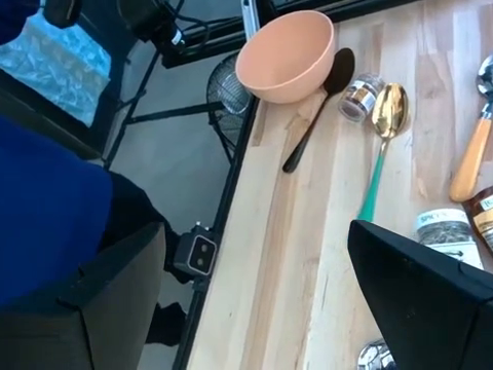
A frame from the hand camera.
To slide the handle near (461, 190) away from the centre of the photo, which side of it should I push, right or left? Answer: left
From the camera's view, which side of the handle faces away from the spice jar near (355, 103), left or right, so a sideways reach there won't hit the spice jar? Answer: right
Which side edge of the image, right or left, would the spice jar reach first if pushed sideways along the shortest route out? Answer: right
